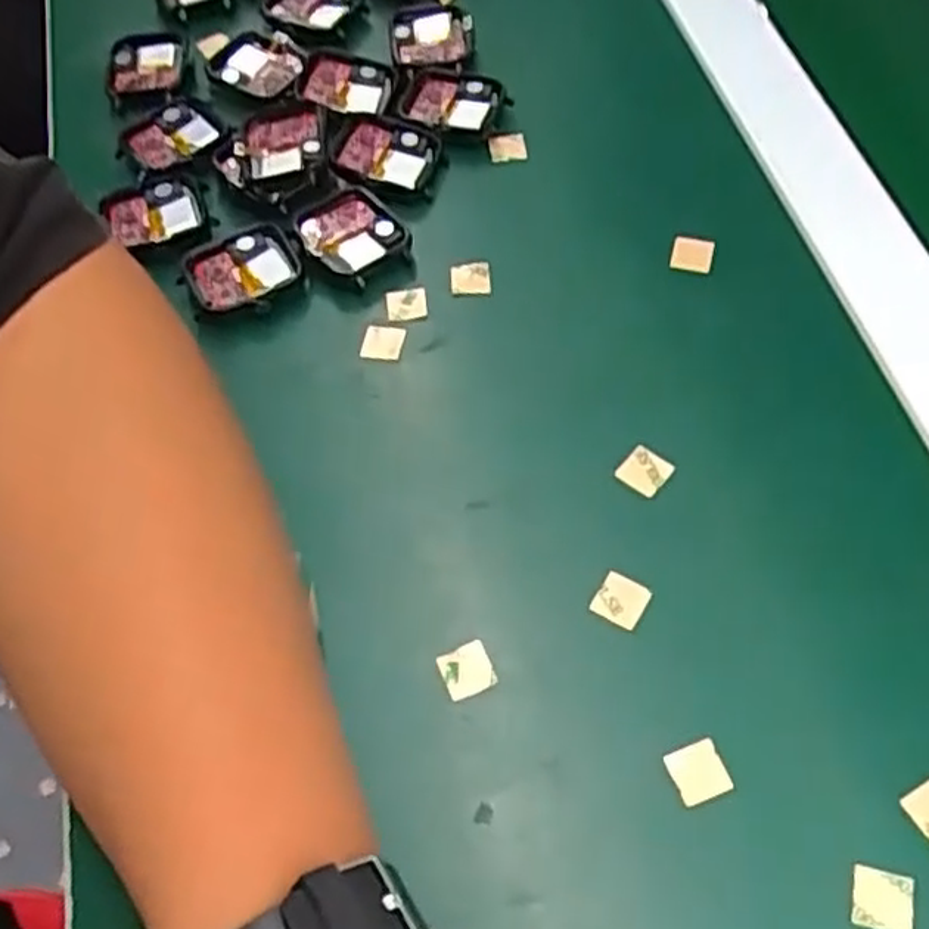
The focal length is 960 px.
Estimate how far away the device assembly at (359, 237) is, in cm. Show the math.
Endpoints: (310, 259), (392, 212)
True size ≈ 3.8 cm
Size in pixels = √((392 - 310)² + (259 - 212)²) = 95 px
Distance = focal length · true size / size in pixels = 960 · 3.8 / 95 = 38.4 cm
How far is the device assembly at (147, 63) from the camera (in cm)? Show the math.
Endpoints: (108, 67), (186, 67)
True size ≈ 3.7 cm
Size in pixels = 186 - 108 = 78 px
Distance = focal length · true size / size in pixels = 960 · 3.7 / 78 = 45.5 cm
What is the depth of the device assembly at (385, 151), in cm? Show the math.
Endpoints: (335, 140), (438, 168)
True size ≈ 4.5 cm
Size in pixels = √((438 - 335)² + (168 - 140)²) = 107 px
Distance = focal length · true size / size in pixels = 960 · 4.5 / 107 = 40.4 cm
